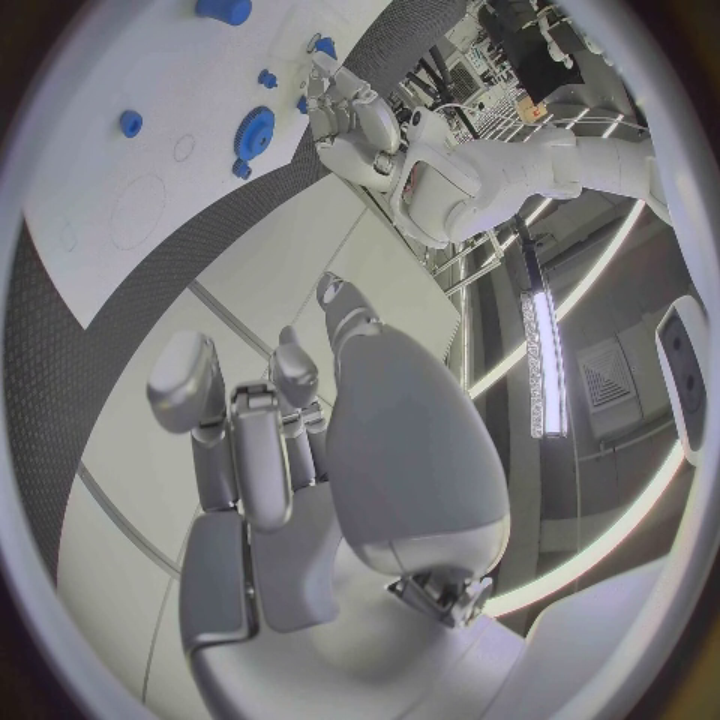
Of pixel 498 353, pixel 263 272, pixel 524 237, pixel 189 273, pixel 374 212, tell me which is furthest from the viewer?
pixel 498 353

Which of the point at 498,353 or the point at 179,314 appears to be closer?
the point at 179,314

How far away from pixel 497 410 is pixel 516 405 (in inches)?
9.84

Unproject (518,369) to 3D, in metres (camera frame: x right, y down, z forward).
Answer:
(1.911, 0.088, 1.893)

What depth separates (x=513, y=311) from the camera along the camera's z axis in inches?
85.68

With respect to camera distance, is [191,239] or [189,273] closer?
[191,239]

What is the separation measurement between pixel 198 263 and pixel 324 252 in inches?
36.10

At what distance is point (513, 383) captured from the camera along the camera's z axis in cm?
192.7

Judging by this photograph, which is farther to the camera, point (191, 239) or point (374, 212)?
point (374, 212)

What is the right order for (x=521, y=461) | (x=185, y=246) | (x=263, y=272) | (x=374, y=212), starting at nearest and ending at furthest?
(x=185, y=246) < (x=263, y=272) < (x=374, y=212) < (x=521, y=461)

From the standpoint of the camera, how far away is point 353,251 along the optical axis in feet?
3.86

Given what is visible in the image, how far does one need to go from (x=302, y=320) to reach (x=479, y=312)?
2779 millimetres

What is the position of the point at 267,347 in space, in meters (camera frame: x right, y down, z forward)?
(-0.425, -0.052, 0.969)

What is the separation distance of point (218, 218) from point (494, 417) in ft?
8.79

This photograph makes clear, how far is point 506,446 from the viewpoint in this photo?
177.6cm

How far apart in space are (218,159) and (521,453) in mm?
2565

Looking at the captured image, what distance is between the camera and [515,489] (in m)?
1.51

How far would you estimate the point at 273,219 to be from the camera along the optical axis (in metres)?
0.94

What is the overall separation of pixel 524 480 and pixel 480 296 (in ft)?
7.31

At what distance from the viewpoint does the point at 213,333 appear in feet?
2.68

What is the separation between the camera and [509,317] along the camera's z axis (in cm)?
222.2

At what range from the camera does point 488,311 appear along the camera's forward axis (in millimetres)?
2585

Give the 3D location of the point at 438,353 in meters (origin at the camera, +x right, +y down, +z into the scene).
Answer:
(0.646, -0.042, 1.448)
